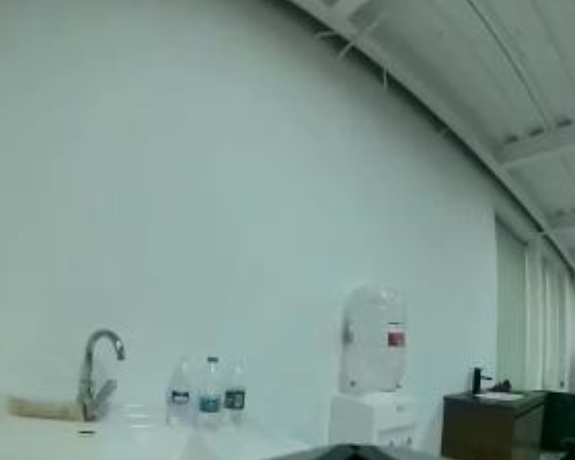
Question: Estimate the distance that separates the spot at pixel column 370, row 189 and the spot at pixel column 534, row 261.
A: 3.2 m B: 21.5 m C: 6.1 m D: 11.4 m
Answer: A

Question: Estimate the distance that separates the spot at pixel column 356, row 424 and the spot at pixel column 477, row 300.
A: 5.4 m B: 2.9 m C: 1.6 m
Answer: C

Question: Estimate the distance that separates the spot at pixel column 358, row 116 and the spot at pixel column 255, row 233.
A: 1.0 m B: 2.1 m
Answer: A

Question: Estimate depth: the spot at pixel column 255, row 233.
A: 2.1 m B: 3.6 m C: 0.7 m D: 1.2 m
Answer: D

